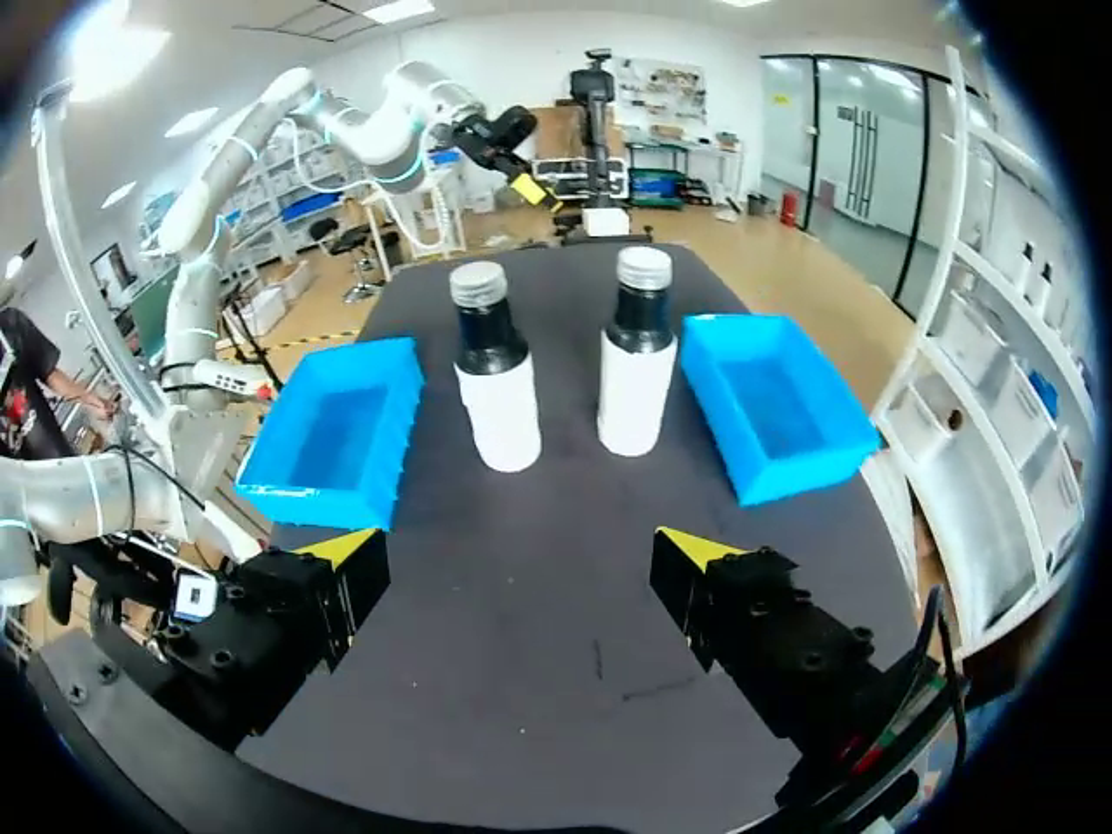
the cap at pixel (476, 282) width across	4 centimetres
depth reading for the cap at pixel (476, 282)	24 centimetres
the bottle at pixel (638, 339) width, estimated	6 centimetres
